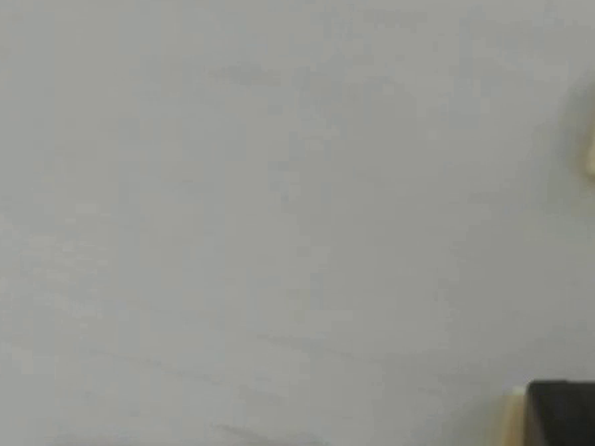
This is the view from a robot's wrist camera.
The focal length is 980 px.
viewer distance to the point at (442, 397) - 0.18 m
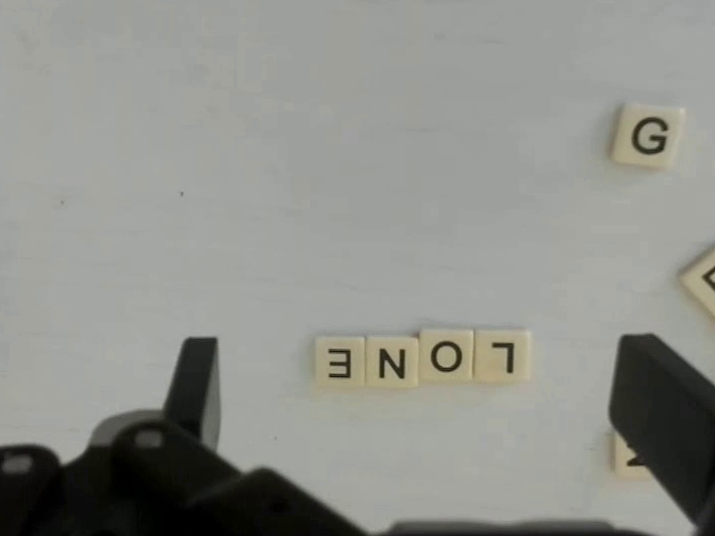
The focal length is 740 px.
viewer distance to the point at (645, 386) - 0.15 m
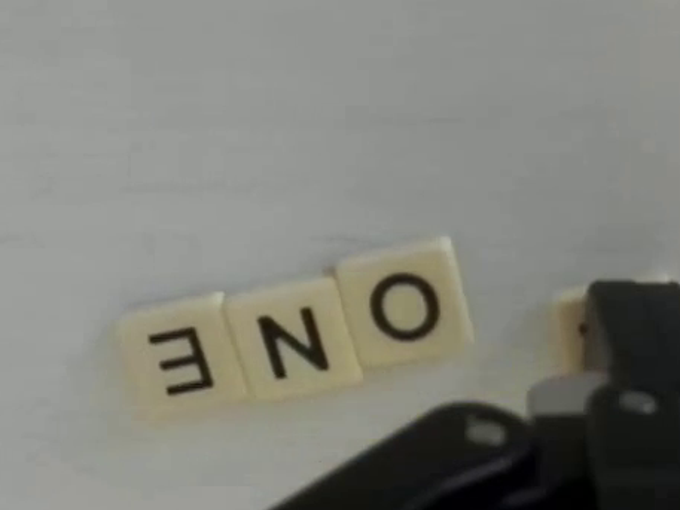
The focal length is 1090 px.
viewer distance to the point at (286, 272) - 0.18 m
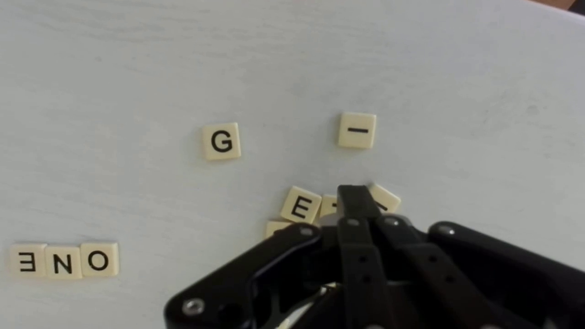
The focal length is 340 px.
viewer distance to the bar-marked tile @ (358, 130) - 0.18 m
